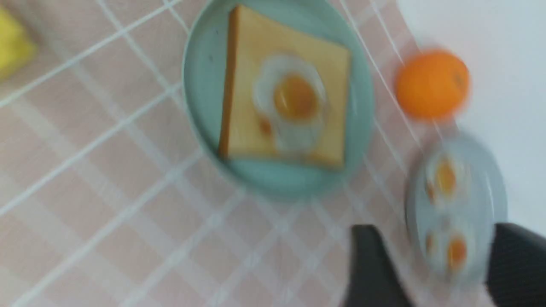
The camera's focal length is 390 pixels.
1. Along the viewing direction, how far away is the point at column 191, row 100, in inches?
Approximately 11.8 in.
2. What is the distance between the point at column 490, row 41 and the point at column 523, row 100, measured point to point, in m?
They're about 0.082 m apart.
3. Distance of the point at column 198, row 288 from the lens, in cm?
The point at column 198, row 288 sits about 30.3 cm away.
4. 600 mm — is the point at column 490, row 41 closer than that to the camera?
Yep
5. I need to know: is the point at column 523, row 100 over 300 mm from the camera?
Yep
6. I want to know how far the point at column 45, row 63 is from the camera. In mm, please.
It's roughly 247 mm from the lens.
